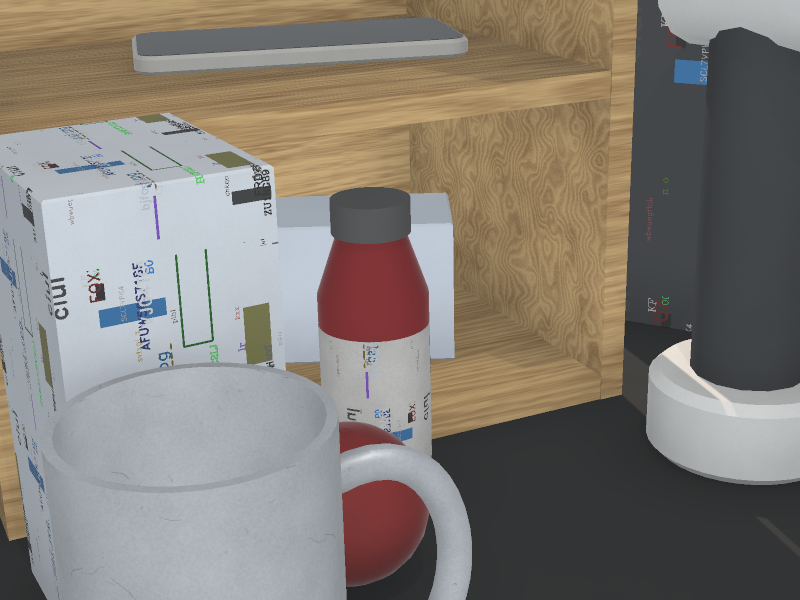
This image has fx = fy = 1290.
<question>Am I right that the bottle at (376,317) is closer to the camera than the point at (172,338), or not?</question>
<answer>No.</answer>
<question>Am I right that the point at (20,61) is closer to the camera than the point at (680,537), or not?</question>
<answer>No.</answer>
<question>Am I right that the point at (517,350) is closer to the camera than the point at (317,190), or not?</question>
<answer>Yes.</answer>
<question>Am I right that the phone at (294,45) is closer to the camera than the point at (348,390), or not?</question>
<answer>No.</answer>
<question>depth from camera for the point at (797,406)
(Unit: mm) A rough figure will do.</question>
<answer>Around 501 millimeters.</answer>
